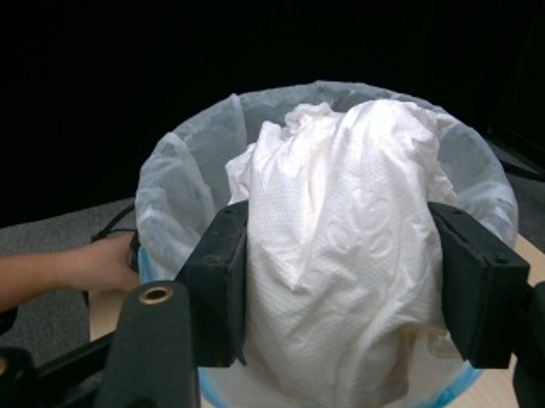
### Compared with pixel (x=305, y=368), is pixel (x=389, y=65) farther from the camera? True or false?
true

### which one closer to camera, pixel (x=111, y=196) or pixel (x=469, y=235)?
That would be pixel (x=469, y=235).

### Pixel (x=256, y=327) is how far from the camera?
It's 86 mm away.

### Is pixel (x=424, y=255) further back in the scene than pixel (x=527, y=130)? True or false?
false

